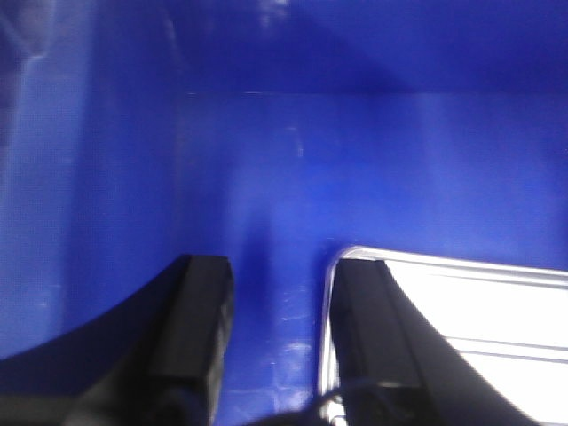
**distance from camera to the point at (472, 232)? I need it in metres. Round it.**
0.33 metres.

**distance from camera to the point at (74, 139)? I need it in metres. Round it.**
0.16 metres.

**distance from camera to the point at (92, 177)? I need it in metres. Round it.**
0.17 metres.

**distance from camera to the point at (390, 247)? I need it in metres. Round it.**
0.32 metres.

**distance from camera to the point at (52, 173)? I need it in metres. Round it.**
0.16 metres.

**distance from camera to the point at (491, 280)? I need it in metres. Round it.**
0.31 metres.

